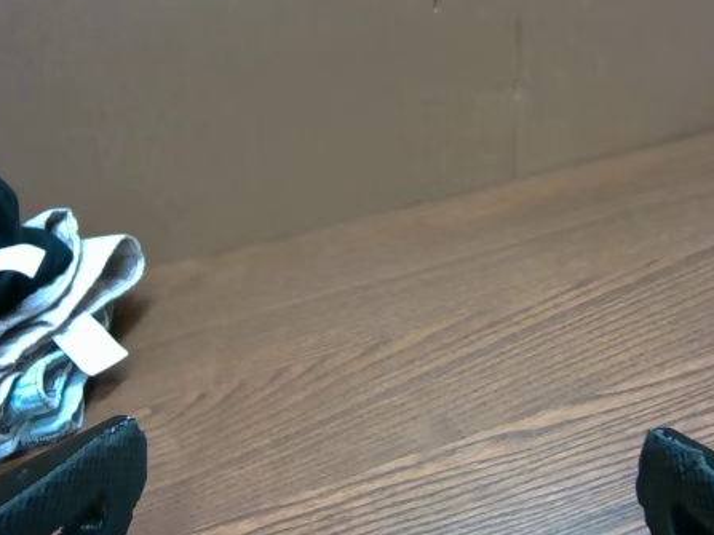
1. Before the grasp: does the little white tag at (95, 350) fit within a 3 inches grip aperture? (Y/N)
Y
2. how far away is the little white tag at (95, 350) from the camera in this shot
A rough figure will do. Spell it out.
Fifteen inches
